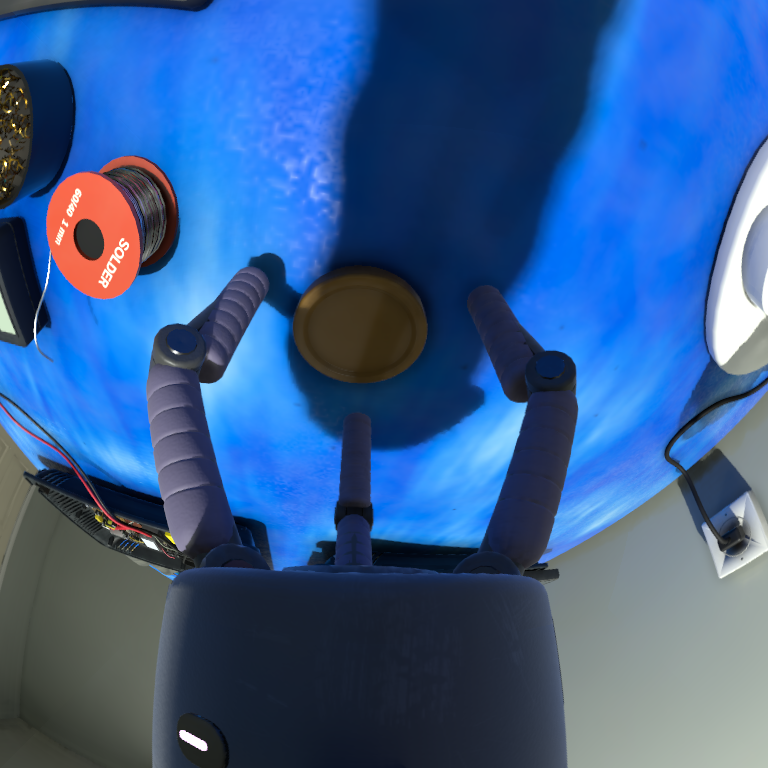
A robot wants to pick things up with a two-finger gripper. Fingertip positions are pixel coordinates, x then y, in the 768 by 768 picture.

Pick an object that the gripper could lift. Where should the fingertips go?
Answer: [[273, 321], [447, 333]]

